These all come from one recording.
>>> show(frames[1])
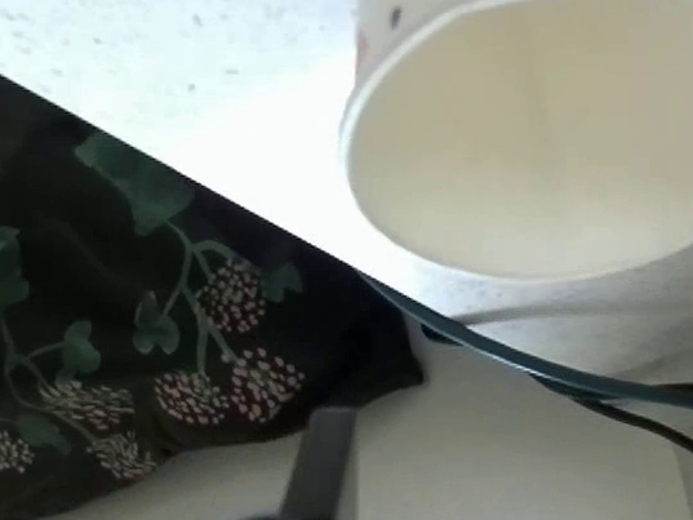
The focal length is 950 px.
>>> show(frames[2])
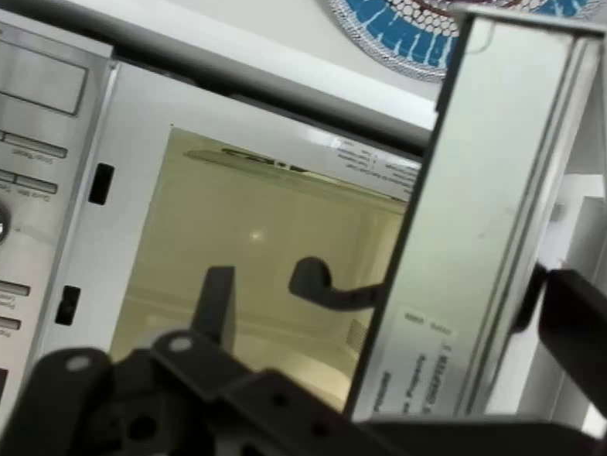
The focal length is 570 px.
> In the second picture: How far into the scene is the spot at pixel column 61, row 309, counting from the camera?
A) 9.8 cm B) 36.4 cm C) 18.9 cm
B
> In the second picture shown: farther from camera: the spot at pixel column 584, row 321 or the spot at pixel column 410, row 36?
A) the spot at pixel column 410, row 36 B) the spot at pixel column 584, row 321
A
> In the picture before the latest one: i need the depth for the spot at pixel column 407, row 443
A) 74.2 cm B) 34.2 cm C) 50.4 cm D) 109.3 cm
A
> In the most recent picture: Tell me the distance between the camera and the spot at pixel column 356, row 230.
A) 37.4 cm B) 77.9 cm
B
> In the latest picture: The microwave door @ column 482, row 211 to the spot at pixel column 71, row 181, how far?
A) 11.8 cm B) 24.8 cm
B
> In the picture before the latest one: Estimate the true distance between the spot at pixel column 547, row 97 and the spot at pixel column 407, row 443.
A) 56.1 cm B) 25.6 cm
A
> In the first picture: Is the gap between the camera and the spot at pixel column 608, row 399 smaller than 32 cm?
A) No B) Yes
A
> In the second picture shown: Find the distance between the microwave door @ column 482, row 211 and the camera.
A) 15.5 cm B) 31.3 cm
A
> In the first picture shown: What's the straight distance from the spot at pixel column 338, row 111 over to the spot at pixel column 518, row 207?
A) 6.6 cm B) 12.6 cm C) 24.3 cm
B
